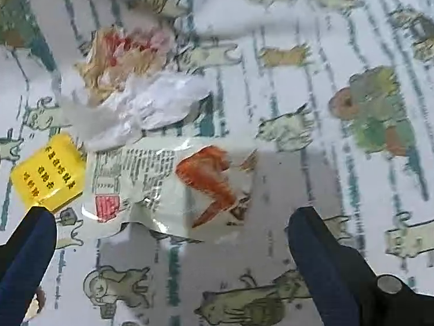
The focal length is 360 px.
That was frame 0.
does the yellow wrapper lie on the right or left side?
left

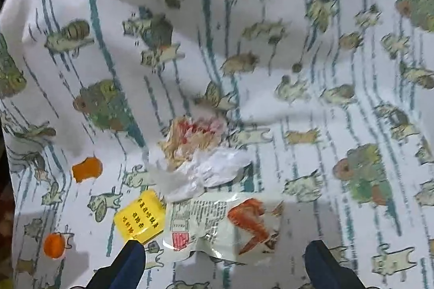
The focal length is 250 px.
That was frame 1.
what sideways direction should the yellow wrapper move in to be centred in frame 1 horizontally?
right

